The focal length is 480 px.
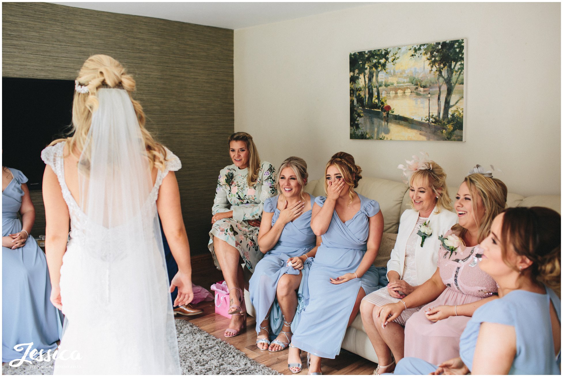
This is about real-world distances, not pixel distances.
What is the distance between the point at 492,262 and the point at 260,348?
1791mm

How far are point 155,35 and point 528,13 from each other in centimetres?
294

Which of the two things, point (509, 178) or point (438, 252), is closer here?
point (438, 252)

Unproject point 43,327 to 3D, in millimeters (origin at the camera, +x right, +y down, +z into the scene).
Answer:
(-1460, 854, 2945)

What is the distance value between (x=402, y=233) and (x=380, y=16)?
1.82m

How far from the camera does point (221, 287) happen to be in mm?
3496

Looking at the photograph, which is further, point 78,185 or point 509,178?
point 509,178

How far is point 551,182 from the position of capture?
2.90 metres

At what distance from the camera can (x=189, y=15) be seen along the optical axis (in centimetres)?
413

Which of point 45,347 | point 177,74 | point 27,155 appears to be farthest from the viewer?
point 177,74

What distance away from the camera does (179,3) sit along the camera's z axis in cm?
373

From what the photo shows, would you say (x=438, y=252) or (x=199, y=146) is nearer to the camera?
(x=438, y=252)

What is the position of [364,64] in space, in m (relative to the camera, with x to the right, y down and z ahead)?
(0.65, -0.97, 3.74)

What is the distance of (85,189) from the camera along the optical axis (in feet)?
5.92

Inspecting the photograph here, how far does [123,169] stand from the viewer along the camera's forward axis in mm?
1824

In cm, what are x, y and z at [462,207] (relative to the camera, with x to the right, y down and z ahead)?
(85, 9, 225)

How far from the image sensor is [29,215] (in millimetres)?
3189

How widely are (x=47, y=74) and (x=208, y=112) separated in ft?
4.83

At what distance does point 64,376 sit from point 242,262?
175cm

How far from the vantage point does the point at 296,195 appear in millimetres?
3133

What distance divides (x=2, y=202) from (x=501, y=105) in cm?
322

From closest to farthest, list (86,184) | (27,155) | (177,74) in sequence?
(86,184) → (27,155) → (177,74)

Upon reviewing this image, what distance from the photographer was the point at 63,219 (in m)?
1.86
